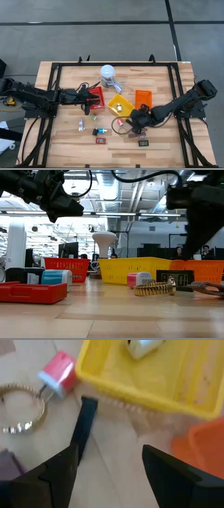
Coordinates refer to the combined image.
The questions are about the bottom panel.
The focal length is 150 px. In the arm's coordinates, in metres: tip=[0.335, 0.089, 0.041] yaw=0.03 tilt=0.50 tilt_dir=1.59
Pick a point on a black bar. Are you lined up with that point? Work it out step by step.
Black bar: at (85, 423)
Spot straight below the gripper: (106, 449)
Error right in the image ~ -0.021 m
Error up in the image ~ 0.024 m
Image right, in the arm's axes = (cos(yaw), sin(yaw)) = (cos(0.03), sin(0.03)) = (1.000, 0.030)
Image up, in the arm's axes = (-sin(yaw), cos(yaw)) = (-0.030, 1.000)
Move = error right * image right + error up * image up = -0.021 * (1.000, 0.030) + 0.024 * (-0.030, 1.000) = (-0.022, 0.023) m
Target = tip + move = (0.335, 0.089) + (-0.022, 0.023) = (0.313, 0.112) m
Distance to move = sqrt((-0.022)**2 + 0.023**2) = 0.032 m
Lined up (within 0.02 m)? 0.032 >= 0.02, so no
